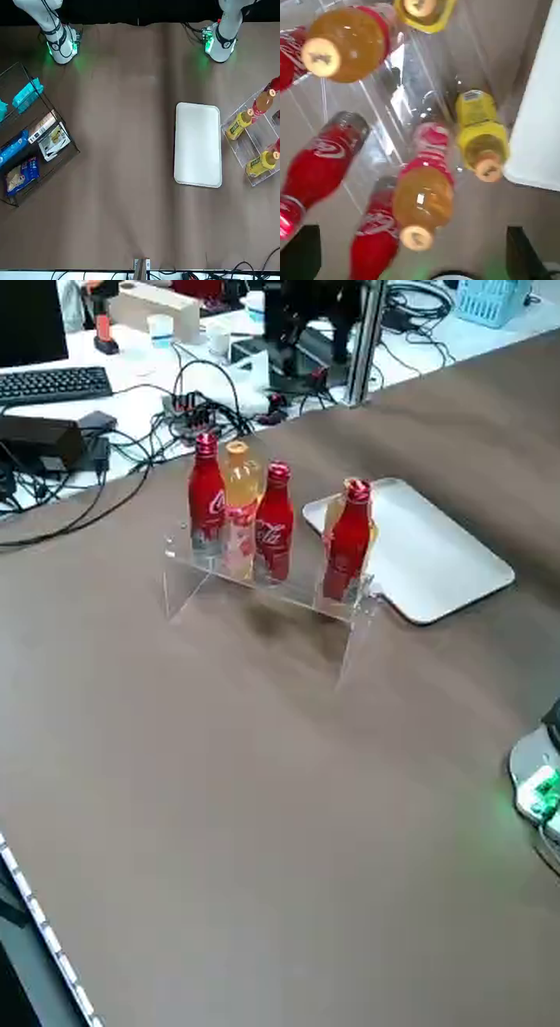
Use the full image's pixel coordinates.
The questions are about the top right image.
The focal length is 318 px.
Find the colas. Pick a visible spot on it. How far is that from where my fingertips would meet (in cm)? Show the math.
Where the fingertips would meet: pixel (415, 230), depth ≈ 15.6 cm
Colas: pixel (308, 176), depth ≈ 28.3 cm
Forward = object depth - fingertip depth = 28.3 - 15.6 = 12.7 cm
Right of the fingertips ≈ -10.3 cm
Down from the fingertips ≈ -0.7 cm
Total distance = √(forward² + right² + down²) = √(12.7² + (-10.3)² + (-0.7)²) = 16.4 cm
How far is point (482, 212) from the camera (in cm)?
62.5
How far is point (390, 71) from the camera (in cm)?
53.0
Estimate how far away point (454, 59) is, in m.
0.515
